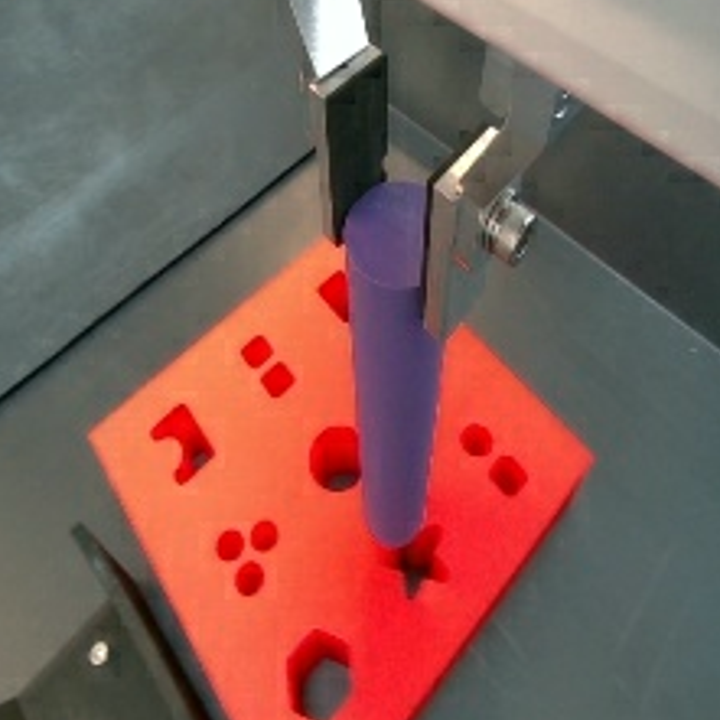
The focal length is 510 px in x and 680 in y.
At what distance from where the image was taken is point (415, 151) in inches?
20.58

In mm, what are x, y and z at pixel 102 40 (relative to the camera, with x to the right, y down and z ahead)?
(-220, -205, 438)

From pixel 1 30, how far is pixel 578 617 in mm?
534

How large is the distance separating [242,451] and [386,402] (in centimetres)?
16.6

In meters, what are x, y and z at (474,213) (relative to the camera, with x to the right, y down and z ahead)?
(0.026, -0.025, 0.114)

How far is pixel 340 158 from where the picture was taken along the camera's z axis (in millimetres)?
145

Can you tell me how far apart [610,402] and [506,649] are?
0.548 feet

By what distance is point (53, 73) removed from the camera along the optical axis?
42.2 cm

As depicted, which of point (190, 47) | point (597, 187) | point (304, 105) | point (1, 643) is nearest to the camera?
point (1, 643)

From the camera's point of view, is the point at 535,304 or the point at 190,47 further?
the point at 190,47

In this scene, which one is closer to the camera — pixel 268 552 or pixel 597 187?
pixel 268 552

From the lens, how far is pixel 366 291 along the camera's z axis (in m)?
0.150

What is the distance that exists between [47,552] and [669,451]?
0.441 m

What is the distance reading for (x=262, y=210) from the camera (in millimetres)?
490

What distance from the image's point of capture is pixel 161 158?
457 millimetres

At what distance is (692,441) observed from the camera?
364 mm

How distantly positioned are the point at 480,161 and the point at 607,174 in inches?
13.85

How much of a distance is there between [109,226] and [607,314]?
42.5 cm

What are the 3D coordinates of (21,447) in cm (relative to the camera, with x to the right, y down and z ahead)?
(-25.4, 5.0, 38.3)

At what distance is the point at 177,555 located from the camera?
0.290 m

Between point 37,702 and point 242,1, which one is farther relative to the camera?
point 242,1

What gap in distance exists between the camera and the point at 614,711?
0.289m

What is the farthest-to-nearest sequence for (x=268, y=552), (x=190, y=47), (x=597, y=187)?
1. (x=190, y=47)
2. (x=597, y=187)
3. (x=268, y=552)
